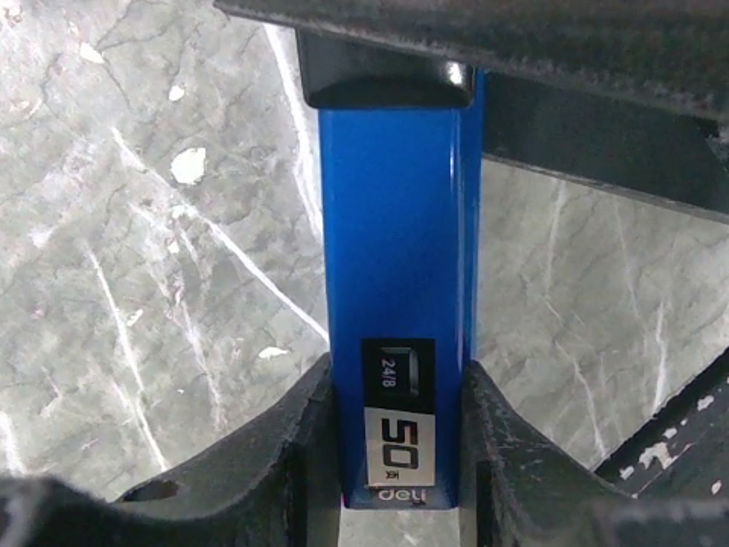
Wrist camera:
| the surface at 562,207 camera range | 0.17 m |
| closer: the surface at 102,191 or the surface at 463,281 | the surface at 463,281 |
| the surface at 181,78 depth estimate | 0.15 m |
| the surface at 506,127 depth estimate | 0.15 m |
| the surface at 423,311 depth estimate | 0.11 m |
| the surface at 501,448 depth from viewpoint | 0.09 m |
